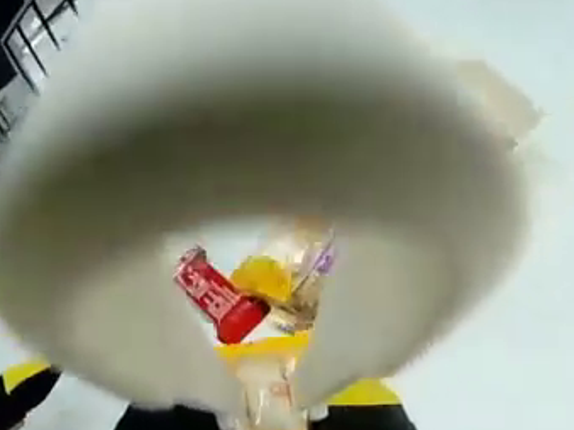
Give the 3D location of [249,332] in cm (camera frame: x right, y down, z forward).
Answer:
(-2.3, 7.5, 21.9)

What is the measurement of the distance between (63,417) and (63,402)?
15mm

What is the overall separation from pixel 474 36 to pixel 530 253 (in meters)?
0.383

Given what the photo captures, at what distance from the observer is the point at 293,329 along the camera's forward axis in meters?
0.201

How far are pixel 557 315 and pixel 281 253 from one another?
0.181m

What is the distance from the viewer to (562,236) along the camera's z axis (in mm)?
178

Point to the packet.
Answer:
[270, 413]

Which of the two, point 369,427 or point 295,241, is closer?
point 369,427

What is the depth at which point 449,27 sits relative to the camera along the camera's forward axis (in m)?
0.468

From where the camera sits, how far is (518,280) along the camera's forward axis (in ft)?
0.574

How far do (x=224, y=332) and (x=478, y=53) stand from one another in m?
0.431

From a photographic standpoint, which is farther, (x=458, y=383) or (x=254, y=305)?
(x=254, y=305)

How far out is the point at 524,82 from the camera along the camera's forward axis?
301 millimetres

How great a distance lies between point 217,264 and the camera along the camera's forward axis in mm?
279

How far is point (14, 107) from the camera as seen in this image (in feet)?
12.103

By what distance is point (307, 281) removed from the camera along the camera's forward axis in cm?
21.5

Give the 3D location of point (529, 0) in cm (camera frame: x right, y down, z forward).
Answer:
(46.3, -39.0, 46.3)

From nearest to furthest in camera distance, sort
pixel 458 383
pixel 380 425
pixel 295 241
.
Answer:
1. pixel 380 425
2. pixel 458 383
3. pixel 295 241
